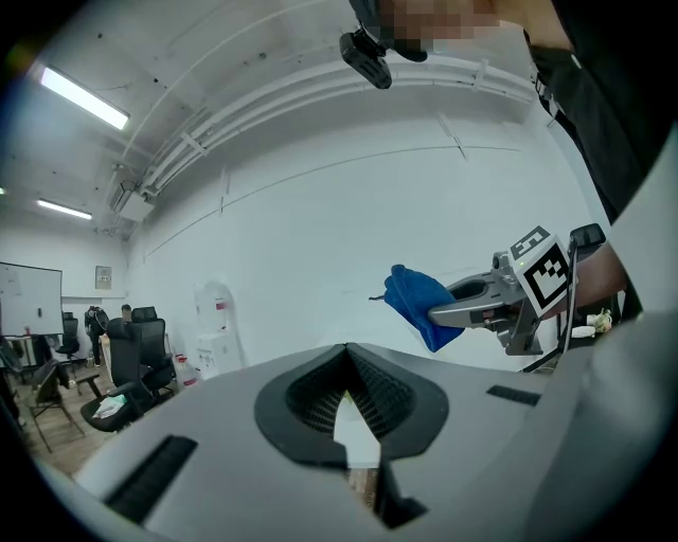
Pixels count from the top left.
Where along the depth axis is pixel (x=216, y=345), counting from the camera? In meters, please.
Answer:
1.10 m
Next, the distance between pixel (x=222, y=263) and pixel (x=459, y=325). In meters, please.
Answer:
1.90 m
Tell me: the cloth at pixel (x=417, y=304) or pixel (x=206, y=333), which is nearer the camera?
Answer:
the cloth at pixel (x=417, y=304)
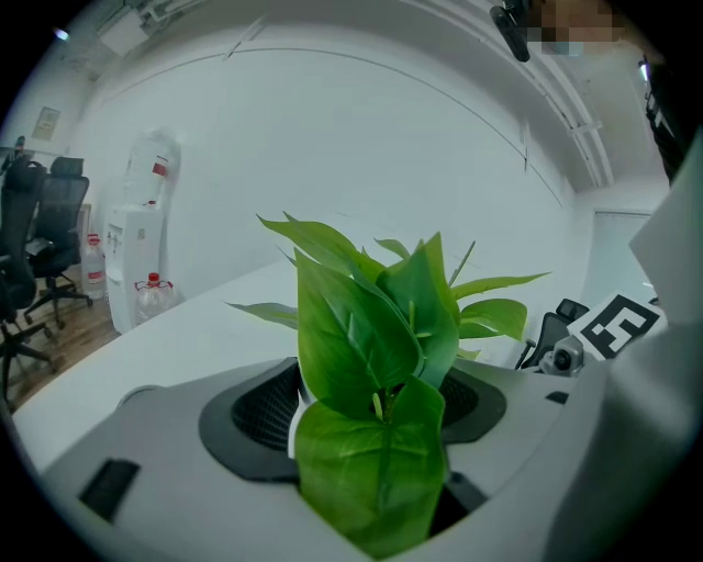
Where along the depth axis is pixel (x=335, y=187), counting from the camera? In meters, please.
Answer:
0.80 m
Next, the distance between pixel (x=433, y=153) and pixel (x=357, y=212). In meters, please.
Answer:
0.63 m
